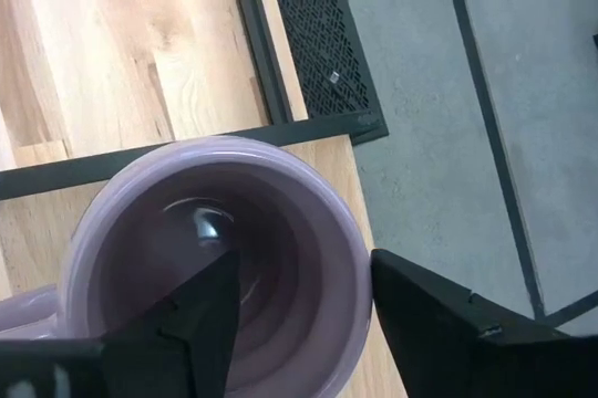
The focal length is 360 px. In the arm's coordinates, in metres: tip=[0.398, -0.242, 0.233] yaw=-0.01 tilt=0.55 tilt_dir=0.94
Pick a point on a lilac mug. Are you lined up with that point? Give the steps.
Lilac mug: pixel (218, 194)
Where the gripper would land: (278, 257)
Gap right in the picture: about -0.021 m
Gap up in the picture: about 0.024 m
Picture right, in the arm's axes = (cos(yaw), sin(yaw)) = (cos(-0.01), sin(-0.01)) = (1.000, -0.010)
Picture up, in the arm's axes = (-sin(yaw), cos(yaw)) = (0.010, 1.000)
Move = gap right * picture right + gap up * picture up = -0.021 * (1.000, -0.010) + 0.024 * (0.010, 1.000) = (-0.021, 0.024) m
Goal = tip + move = (0.398, -0.242) + (-0.021, 0.024) = (0.377, -0.218) m
Distance to move = sqrt((-0.021)^2 + 0.024^2) = 0.032 m
Lined up (within 0.02 m)? 0.032 >= 0.02, so no
